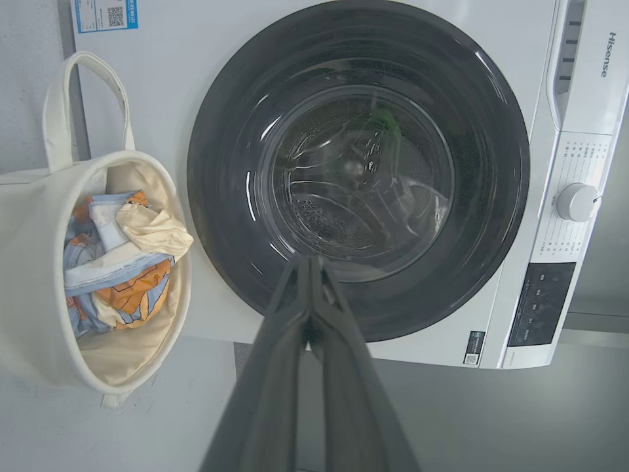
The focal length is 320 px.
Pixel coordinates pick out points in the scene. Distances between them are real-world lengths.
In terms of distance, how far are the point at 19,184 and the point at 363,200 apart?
464 mm

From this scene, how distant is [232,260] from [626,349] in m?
1.562

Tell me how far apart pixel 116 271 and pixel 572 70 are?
714 mm

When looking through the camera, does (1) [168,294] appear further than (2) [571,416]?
No

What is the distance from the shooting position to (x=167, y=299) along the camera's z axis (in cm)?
58.1

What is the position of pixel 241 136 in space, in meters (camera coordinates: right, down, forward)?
(-0.115, -0.156, 0.517)

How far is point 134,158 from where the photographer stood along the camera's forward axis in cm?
45.2

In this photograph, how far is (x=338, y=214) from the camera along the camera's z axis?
1.908 ft

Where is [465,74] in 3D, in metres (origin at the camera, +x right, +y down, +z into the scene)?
(0.212, -0.226, 0.449)

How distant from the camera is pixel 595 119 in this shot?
469 mm

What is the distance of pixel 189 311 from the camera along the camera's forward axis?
63.2 cm

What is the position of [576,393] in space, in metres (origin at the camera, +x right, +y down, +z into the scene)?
(1.099, 0.660, 1.250)

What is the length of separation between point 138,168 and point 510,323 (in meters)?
0.665

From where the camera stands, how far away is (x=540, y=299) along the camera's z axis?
0.537 m

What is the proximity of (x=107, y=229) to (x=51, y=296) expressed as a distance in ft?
0.494

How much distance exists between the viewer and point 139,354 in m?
0.507

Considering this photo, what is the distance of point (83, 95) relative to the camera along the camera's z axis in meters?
0.551

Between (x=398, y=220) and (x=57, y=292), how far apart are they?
1.565 ft

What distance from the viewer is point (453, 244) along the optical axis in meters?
0.511

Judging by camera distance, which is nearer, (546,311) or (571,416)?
(546,311)
